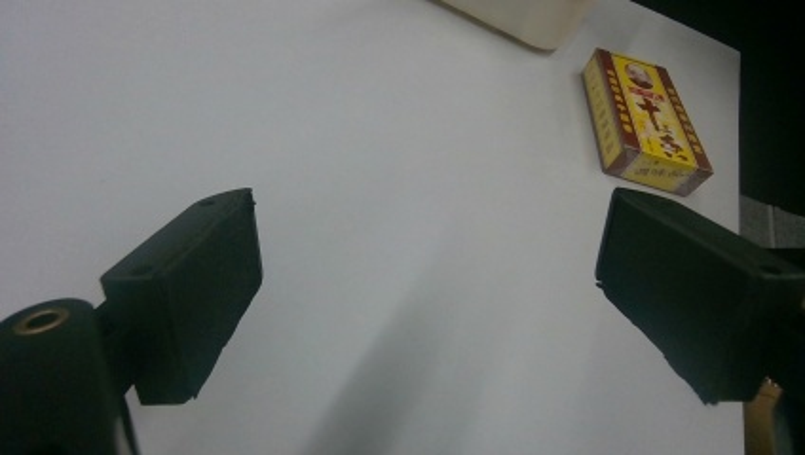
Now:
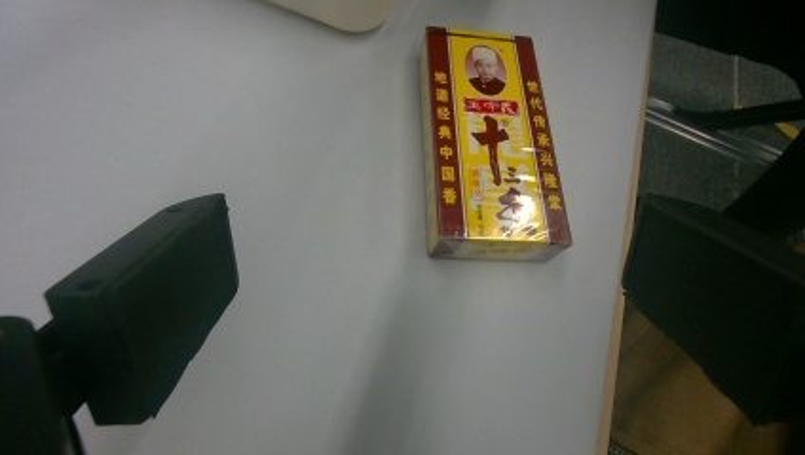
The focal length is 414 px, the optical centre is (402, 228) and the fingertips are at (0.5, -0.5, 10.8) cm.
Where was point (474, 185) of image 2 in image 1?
[642, 127]
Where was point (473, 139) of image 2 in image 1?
[637, 106]
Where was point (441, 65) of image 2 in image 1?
[610, 67]
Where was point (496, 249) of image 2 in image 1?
[657, 169]
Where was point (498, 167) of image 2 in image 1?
[656, 123]
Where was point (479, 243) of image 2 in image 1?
[648, 158]
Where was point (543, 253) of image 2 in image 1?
[688, 182]
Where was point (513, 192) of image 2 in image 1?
[668, 137]
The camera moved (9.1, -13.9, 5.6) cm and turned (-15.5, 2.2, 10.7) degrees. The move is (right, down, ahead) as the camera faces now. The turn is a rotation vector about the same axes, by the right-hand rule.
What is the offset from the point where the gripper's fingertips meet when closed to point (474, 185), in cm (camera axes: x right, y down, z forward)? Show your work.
Match in image 1: (642, 127)
Lens distortion: small
Without the rotation = (642, 127) rotated by (15.5, -2.2, -10.7) degrees = (614, -48)
Disparity in y = -48 - 185 = -233 px
Pixels from centre = -48 - 228 = -276 px
Depth = (focal length * move down - pixels from centre * move ahead) / disparity = (414 * (-13.9) - (-276) * 5.6) / (-233) = (-5754.6 - (-1545.6)) / (-233) = -4209 / (-233) = 18.1 cm
Right of the camera = (x - centre x) * depth / focal length = (474 - 402) * 18.1 / 414 = 3.1 cm
Down from the camera = (y - centre y) * depth / focal length = (185 - 228) * 18.1 / 414 = -1.9 cm
Offset = (right, down, depth) - fingertips = (3.1, -1.9, 18.1) - (0.5, -0.5, 10.8) = (2.6, -1.4, 7.3) cm
Would the fingertips close on that exact spot? no
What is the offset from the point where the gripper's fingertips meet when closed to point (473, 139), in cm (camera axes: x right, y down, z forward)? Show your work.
Match in image 1: (637, 106)
Lens distortion: small
Without the rotation = (637, 106) rotated by (15.5, -2.2, -10.7) degrees = (607, -73)
Disparity in y = -73 - 139 = -212 px
Pixels from centre = -73 - 228 = -301 px
Depth = (focal length * move down - pixels from centre * move ahead) / disparity = (414 * (-13.9) - (-301) * 5.6) / (-212) = (-5754.6 - (-1685.6)) / (-212) = -4069 / (-212) = 19.2 cm
Right of the camera = (x - centre x) * depth / focal length = (473 - 402) * 19.2 / 414 = 3.3 cm
Down from the camera = (y - centre y) * depth / focal length = (139 - 228) * 19.2 / 414 = -4.1 cm
Offset = (right, down, depth) - fingertips = (3.3, -4.1, 19.2) - (0.5, -0.5, 10.8) = (2.8, -3.6, 8.4) cm
Would the fingertips close on that exact spot? no
